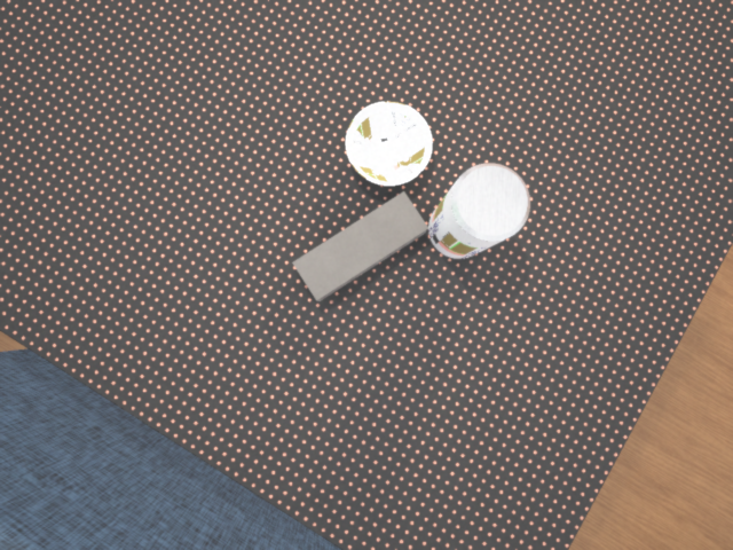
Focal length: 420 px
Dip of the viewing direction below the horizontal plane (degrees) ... 85 degrees
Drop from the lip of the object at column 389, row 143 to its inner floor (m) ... 0.03 metres
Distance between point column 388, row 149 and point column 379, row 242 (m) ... 0.11 metres
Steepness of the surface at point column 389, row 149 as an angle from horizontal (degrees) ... 0 degrees
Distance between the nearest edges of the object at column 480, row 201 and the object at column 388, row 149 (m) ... 0.04 metres
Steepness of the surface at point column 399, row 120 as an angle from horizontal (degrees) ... 55 degrees
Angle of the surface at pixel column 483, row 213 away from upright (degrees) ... 90 degrees
